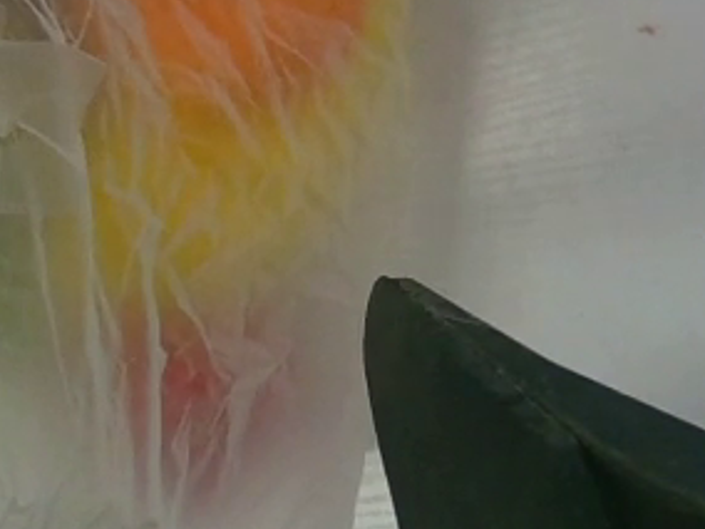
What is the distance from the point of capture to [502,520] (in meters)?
0.10

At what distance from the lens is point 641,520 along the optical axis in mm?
79

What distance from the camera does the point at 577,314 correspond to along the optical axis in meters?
0.34

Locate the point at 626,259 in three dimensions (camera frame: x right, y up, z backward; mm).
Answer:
(77, 2, -340)

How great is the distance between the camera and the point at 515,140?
13.61 inches

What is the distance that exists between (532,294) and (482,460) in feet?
0.79

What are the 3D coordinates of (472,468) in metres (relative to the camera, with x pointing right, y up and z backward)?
(0.011, -0.019, -0.111)

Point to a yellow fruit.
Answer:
(199, 160)

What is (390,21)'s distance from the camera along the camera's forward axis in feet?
1.11

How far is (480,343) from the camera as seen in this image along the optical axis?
11.8cm

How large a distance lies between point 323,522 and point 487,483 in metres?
0.25

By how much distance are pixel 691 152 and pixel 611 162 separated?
0.070ft

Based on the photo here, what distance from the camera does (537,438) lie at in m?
0.10

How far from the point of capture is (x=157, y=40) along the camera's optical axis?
287 millimetres
